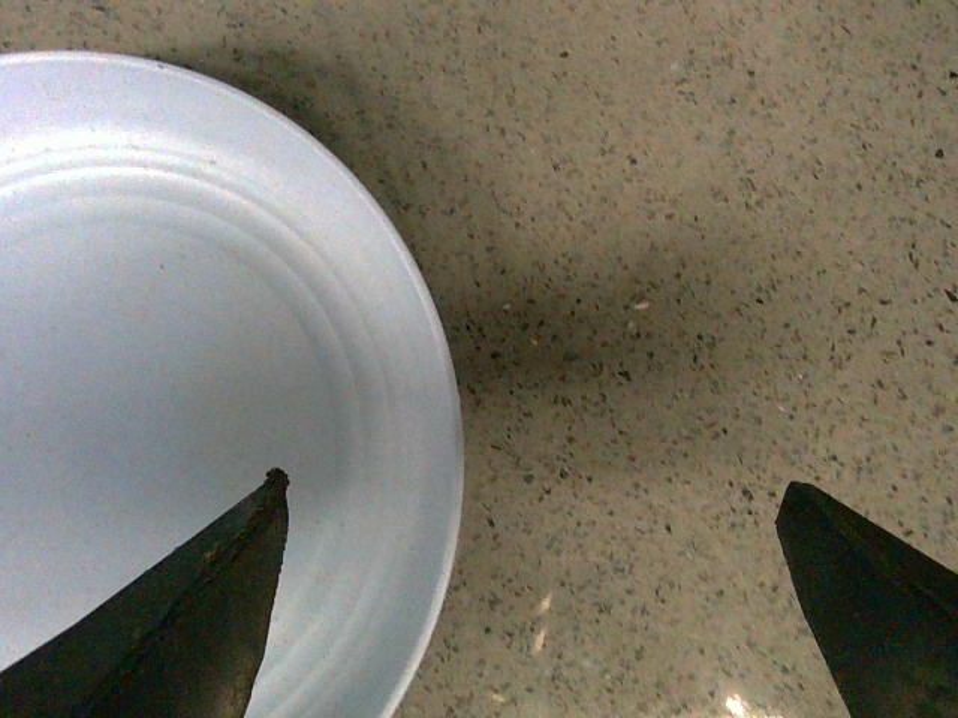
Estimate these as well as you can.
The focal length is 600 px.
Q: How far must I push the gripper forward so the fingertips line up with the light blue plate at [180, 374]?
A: around 6.6 cm
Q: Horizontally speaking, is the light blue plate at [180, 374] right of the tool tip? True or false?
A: false
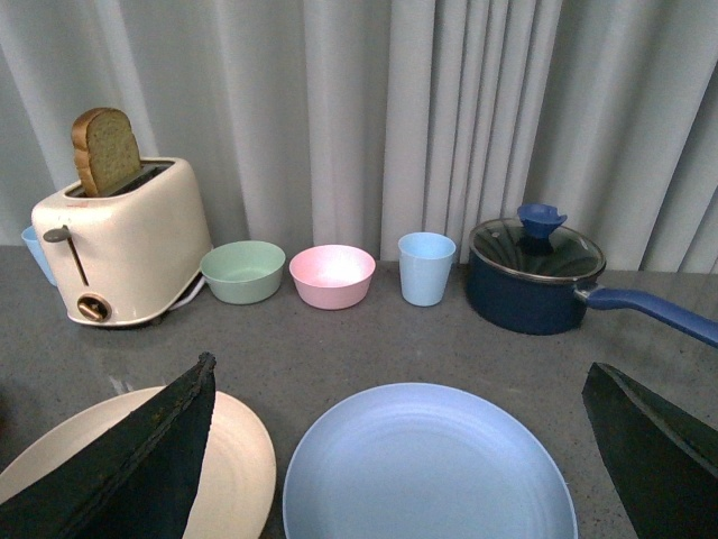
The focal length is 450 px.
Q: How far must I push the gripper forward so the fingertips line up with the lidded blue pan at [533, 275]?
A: around 36.1 cm
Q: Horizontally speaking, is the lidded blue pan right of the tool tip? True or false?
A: true
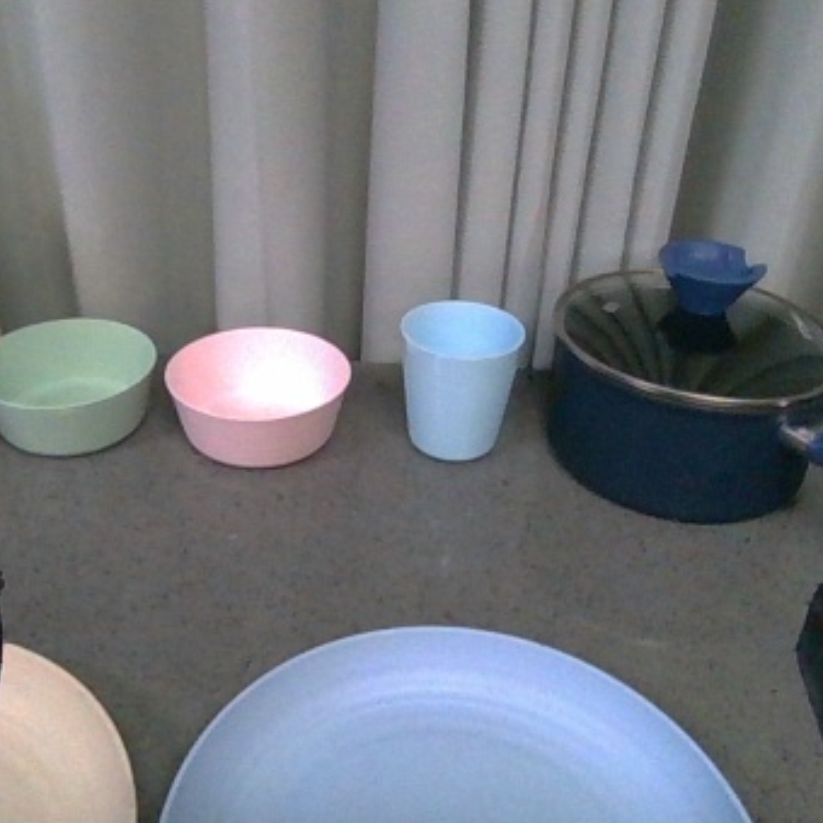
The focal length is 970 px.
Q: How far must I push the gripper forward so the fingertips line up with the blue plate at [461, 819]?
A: around 16.7 cm
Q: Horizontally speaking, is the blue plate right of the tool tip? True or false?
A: true
